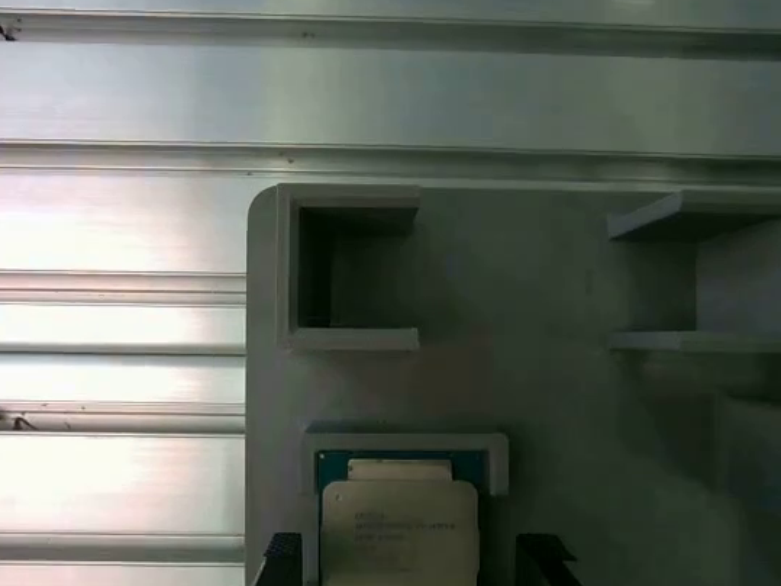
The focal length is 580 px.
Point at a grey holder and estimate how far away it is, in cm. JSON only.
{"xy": [755, 242], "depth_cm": 14.3}
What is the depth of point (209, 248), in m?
0.17
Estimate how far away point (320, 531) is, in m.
0.15
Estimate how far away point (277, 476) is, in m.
0.17
